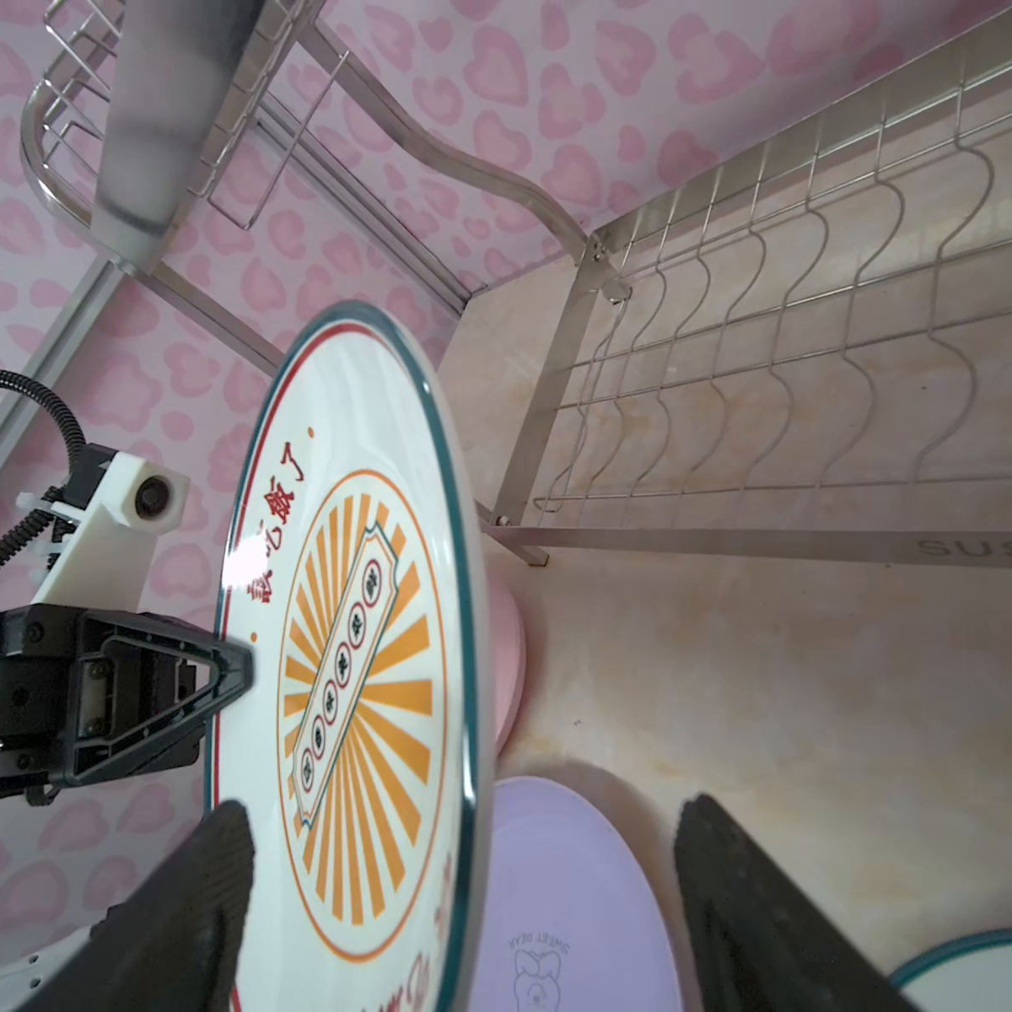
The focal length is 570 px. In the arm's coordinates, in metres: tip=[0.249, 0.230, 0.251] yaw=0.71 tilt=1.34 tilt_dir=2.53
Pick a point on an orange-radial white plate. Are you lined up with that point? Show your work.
Orange-radial white plate: pixel (352, 750)
Going straight down, the gripper lands at: (451, 833)
Error right in the picture ≈ -0.054 m
Error up in the picture ≈ 0.033 m
Picture right, in the arm's axes = (cos(yaw), sin(yaw)) = (cos(0.71), sin(0.71)) = (0.758, 0.652)
Picture up, in the arm's axes = (-sin(yaw), cos(yaw)) = (-0.652, 0.758)
Move = error right × picture right + error up × picture up = -0.054 × (0.758, 0.652) + 0.033 × (-0.652, 0.758) = (-0.062, -0.010) m
New position = tip + move = (0.249, 0.230) + (-0.062, -0.010) = (0.187, 0.220) m
Length of the move = √((-0.062)² + (-0.010)²) = 0.063 m
Lined up (within 0.02 m)? 0.063 ≥ 0.02, so no
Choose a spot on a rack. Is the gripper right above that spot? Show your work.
Rack: pixel (931, 349)
Going straight down, the gripper lands at: (451, 833)
Error right in the picture ≈ 0.135 m
Error up in the picture ≈ 0.244 m
Picture right, in the arm's axes = (cos(yaw), sin(yaw)) = (cos(0.71), sin(0.71)) = (0.758, 0.652)
Picture up, in the arm's axes = (-sin(yaw), cos(yaw)) = (-0.652, 0.758)
Move = error right × picture right + error up × picture up = 0.135 × (0.758, 0.652) + 0.244 × (-0.652, 0.758) = (-0.057, 0.273) m
New position = tip + move = (0.249, 0.230) + (-0.057, 0.273) = (0.192, 0.503) m
Length of the move = √((-0.057)² + 0.273²) = 0.279 m
Lined up (within 0.02 m)? 0.279 ≥ 0.02, so no
